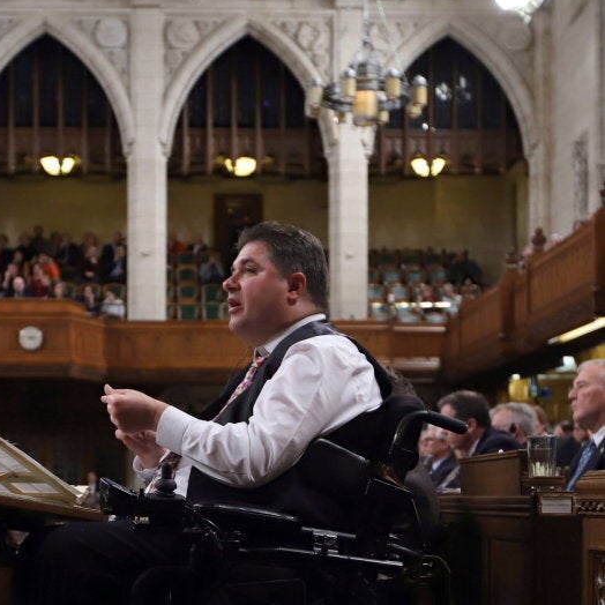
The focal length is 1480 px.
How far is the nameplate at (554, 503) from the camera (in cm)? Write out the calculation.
Edge pixels: (538, 504), (573, 504)
True span ≈ 11.3 cm
Apparent span = 573 - 538 = 35 px
Depth = focal length * true span / apparent span = 1480 * 11.3 / 35 = 477.8 cm
